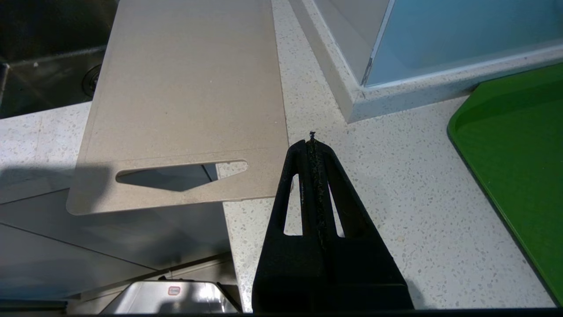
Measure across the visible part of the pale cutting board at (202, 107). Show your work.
Real size ≈ 24.7 cm
Opposite edges: (91, 107), (283, 107)
Size in the image = 283 - 91 = 192 px
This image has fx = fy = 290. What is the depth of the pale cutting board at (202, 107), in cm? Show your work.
Depth = focal length * real size / size in the image = 290 * 24.7 / 192 = 37.3 cm
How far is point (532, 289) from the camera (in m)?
0.260
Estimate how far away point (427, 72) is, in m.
0.327
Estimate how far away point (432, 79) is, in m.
0.329
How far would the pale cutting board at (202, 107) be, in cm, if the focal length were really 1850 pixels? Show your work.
Depth = focal length * real size / size in the image = 1850 * 24.7 / 192 = 238.0 cm
